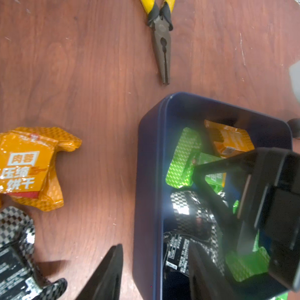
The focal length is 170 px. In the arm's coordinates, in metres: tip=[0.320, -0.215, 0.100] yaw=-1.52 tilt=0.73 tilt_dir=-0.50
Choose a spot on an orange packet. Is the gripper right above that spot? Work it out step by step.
Orange packet: at (21, 169)
Spot straight below the gripper: (121, 216)
Error right in the picture: about -0.080 m
Error up in the picture: about 0.042 m
Picture right, in the arm's axes = (cos(yaw), sin(yaw)) = (cos(-1.52), sin(-1.52)) = (0.051, -0.999)
Picture up, in the arm's axes = (-sin(yaw), cos(yaw)) = (0.999, 0.051)
Move = error right * picture right + error up * picture up = -0.080 * (0.051, -0.999) + 0.042 * (0.999, 0.051) = (0.038, 0.082) m
Target = tip + move = (0.320, -0.215) + (0.038, 0.082) = (0.358, -0.133) m
Distance to move = sqrt(0.038^2 + 0.082^2) = 0.090 m
Lined up (within 0.02 m)? 0.090 >= 0.02, so no
